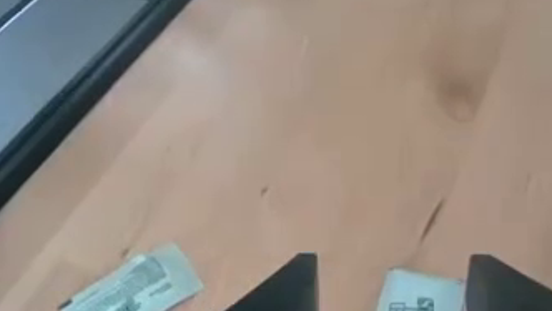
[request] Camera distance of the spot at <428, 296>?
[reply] 22.1cm.
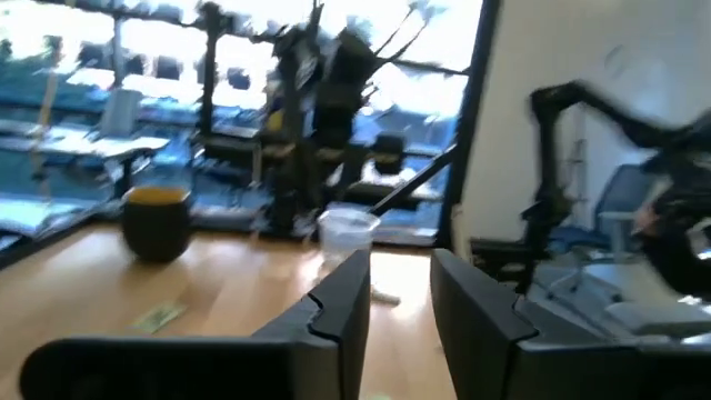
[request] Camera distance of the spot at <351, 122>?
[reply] 48.0cm.
